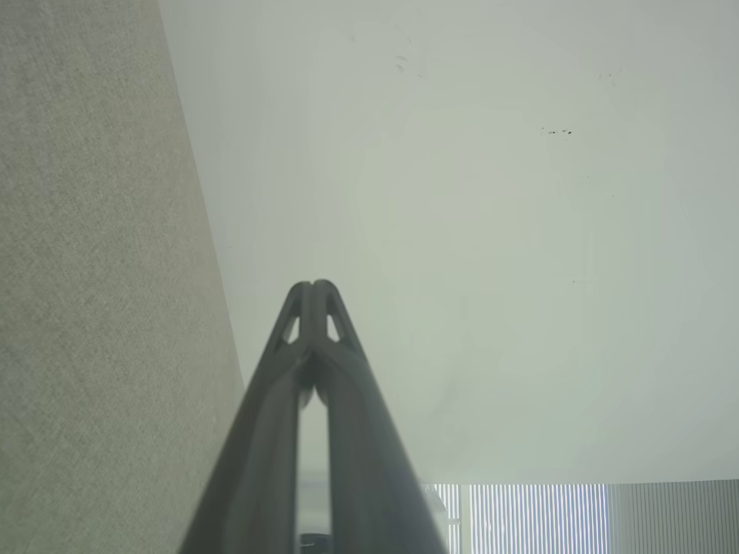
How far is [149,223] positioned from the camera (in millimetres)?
241

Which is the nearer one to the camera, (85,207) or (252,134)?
(85,207)

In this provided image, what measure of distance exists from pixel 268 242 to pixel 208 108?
21.3 cm

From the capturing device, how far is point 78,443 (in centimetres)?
18.0

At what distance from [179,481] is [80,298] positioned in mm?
203

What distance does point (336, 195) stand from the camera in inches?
21.97

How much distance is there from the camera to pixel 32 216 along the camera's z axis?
14.7 centimetres

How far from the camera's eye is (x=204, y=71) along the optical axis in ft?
1.524

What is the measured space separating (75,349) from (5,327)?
42 millimetres

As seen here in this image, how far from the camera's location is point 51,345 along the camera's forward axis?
16.0cm

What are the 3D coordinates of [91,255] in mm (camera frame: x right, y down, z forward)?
(-148, -12, 185)

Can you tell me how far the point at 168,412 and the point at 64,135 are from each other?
0.207 m

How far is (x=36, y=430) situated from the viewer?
154 mm

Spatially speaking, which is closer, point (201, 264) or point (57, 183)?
point (57, 183)

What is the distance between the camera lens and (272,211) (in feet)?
1.848

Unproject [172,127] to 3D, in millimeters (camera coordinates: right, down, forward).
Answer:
(-152, -116, 273)

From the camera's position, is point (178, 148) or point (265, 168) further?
point (265, 168)

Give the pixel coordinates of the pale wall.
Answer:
[532,231]
